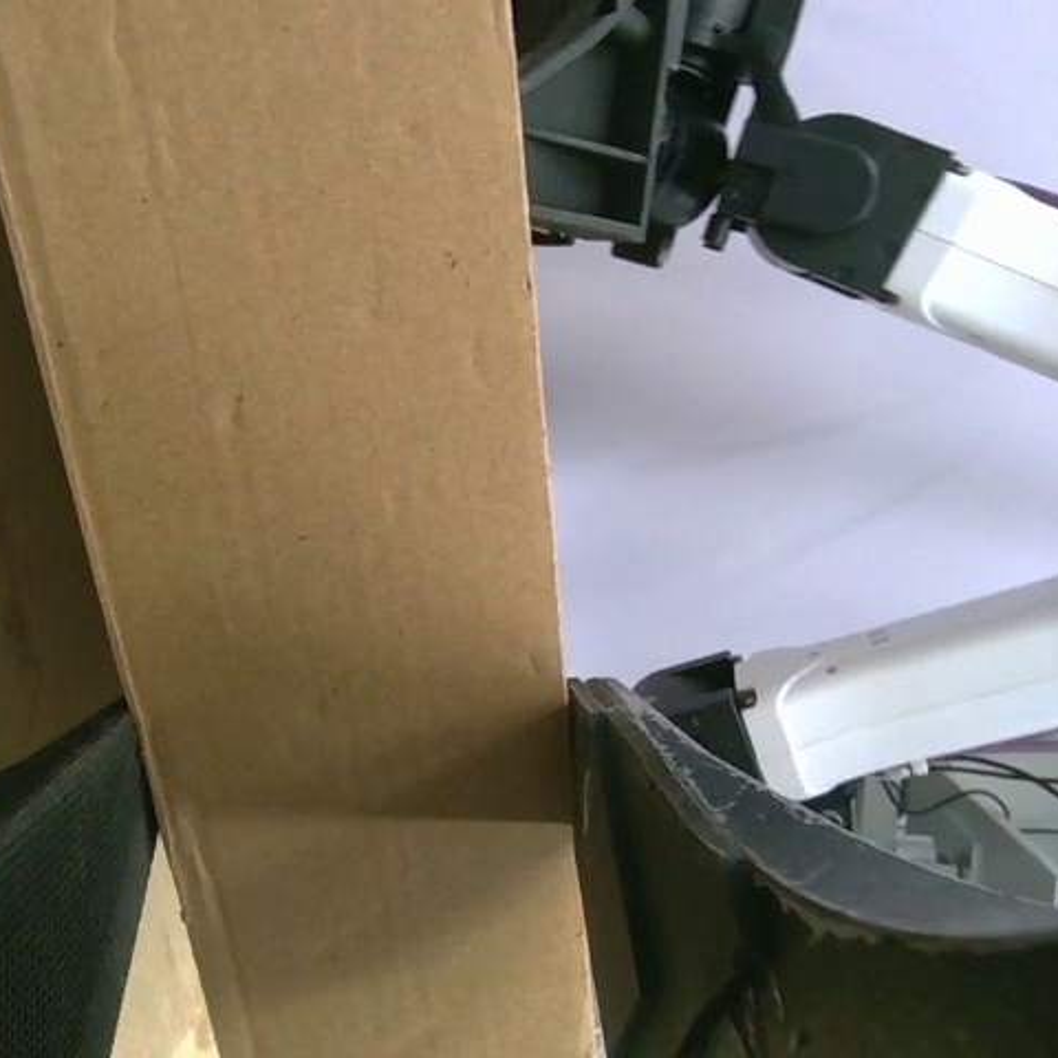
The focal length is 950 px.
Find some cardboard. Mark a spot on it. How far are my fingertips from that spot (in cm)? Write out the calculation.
Where the fingertips would meet: at (379, 693), depth: about 14.8 cm
Cardboard: at (256, 153), depth: about 11.0 cm
Ahead = object depth - fingertip depth = 11.0 - 14.8 = -3.8 cm
Right of the fingertips: about -1.2 cm
Down from the fingertips: about -6.9 cm
Total distance = sqrt(ahead^2 + right^2 + down^2) = sqrt((-3.8)^2 + (-1.2)^2 + (-6.9)^2) = 8.0 cm
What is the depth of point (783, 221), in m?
0.361
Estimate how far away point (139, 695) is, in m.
0.123
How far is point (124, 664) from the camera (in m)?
0.123
